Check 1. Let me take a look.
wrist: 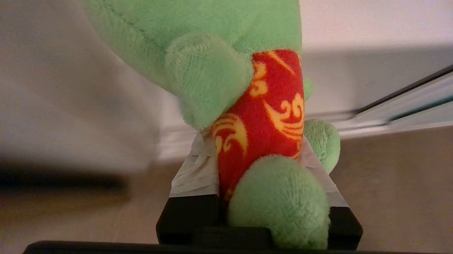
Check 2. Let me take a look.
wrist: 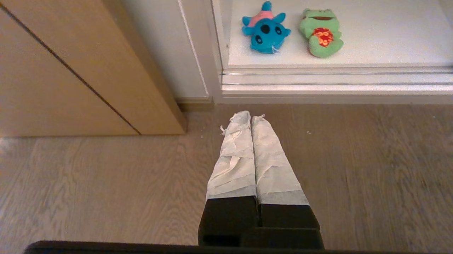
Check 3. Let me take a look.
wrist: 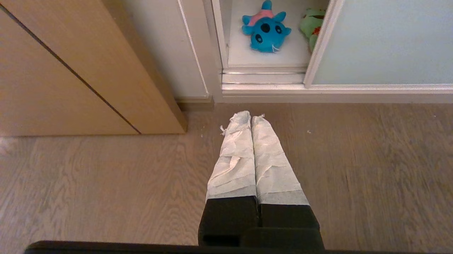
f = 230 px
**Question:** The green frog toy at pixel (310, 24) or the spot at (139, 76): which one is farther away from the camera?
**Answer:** the green frog toy at pixel (310, 24)

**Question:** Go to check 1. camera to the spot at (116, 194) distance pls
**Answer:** 76.8cm

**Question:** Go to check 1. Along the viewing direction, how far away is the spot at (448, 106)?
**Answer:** 72.4cm

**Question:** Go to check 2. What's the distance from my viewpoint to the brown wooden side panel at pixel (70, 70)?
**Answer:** 48.9cm

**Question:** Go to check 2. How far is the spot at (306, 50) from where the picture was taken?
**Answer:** 83.1cm

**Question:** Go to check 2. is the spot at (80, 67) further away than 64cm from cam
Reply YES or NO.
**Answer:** NO

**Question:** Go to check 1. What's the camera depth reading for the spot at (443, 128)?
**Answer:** 109.4cm

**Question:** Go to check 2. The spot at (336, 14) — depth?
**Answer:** 88.6cm

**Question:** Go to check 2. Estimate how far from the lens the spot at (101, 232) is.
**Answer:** 71.7cm

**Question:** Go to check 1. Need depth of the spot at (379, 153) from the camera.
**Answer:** 100.9cm

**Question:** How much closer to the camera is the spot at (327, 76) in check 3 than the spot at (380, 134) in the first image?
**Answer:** 28.9cm

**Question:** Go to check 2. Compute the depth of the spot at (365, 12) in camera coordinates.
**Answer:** 88.0cm

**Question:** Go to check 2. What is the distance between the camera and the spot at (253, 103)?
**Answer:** 86.1cm

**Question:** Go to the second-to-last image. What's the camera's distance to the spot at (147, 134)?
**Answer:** 81.6cm

